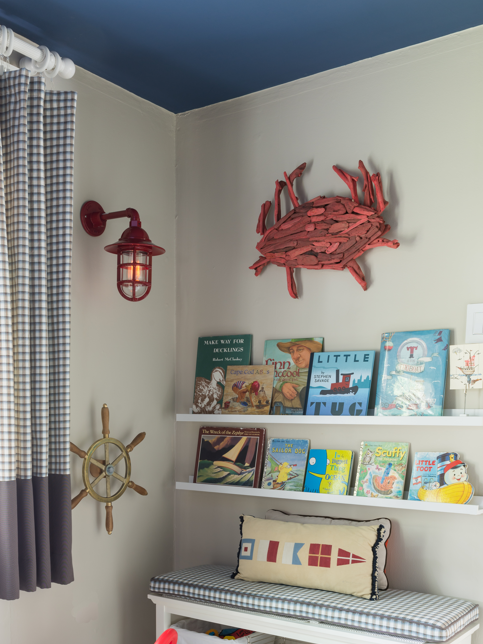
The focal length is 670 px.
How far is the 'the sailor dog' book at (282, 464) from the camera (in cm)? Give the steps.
Edges: (287, 438), (286, 490)
Physical span ≈ 21.1 cm
Span in the image = √((287 − 286)² + (490 − 438)²) = 52 px
Distance = focal length × physical span / span in the image = 670 × 21.1 / 52 = 271.9 cm
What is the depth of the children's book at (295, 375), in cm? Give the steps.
Edges: (294, 338), (294, 415)
Physical span ≈ 31.5 cm
Span in the image = 415 − 338 = 77 px
Distance = focal length × physical span / span in the image = 670 × 31.5 / 77 = 274.1 cm
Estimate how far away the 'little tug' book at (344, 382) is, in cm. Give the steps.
Edges: (307, 381), (371, 381)
Physical span ≈ 25.1 cm
Span in the image = 371 − 307 = 64 px
Distance = focal length × physical span / span in the image = 670 × 25.1 / 64 = 262.8 cm
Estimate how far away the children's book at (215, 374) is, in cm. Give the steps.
Edges: (225, 335), (218, 414)
Physical span ≈ 35.1 cm
Span in the image = √((225 − 218)² + (414 − 335)²) = 79 px
Distance = focal length × physical span / span in the image = 670 × 35.1 / 79 = 297.7 cm
